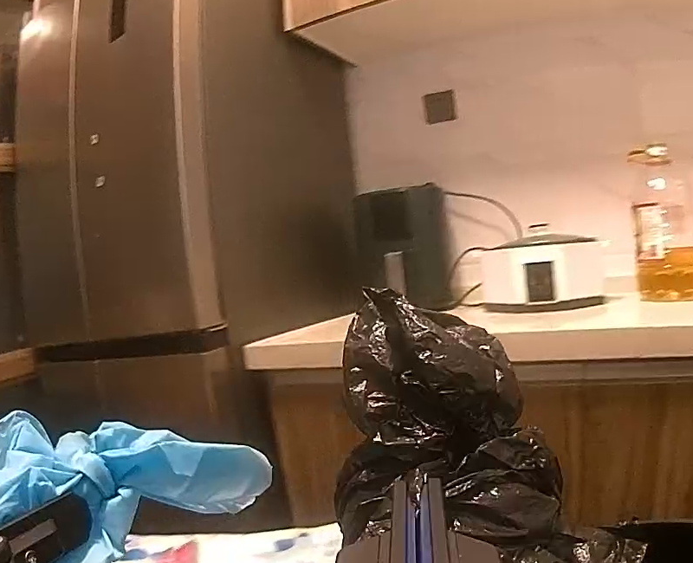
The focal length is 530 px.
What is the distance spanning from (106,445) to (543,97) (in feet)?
4.541

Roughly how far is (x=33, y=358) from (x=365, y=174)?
1101mm

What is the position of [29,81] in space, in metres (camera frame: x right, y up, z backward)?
(-0.899, 0.594, -1.251)

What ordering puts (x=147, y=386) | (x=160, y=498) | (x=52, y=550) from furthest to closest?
(x=147, y=386) > (x=160, y=498) > (x=52, y=550)

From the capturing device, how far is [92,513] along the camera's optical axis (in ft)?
0.521

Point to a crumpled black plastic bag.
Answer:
(431, 410)

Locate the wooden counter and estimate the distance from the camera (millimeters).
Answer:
(592, 331), 752 millimeters

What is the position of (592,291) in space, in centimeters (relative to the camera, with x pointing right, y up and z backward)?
(50.5, -0.9, -103.0)

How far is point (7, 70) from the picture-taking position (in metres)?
1.350

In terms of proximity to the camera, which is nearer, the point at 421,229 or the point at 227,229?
the point at 227,229

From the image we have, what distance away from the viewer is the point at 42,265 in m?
1.237

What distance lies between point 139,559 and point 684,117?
144.6cm

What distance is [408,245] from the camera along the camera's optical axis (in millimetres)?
1239

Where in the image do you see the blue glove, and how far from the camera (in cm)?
(115, 479), 17.3 cm

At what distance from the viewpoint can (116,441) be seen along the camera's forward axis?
7.25 inches

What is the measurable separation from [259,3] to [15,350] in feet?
3.752

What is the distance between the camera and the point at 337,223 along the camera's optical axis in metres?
1.445

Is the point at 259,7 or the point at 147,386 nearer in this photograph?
the point at 147,386

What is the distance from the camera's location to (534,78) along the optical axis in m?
1.306

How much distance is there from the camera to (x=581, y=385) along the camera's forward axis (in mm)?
778
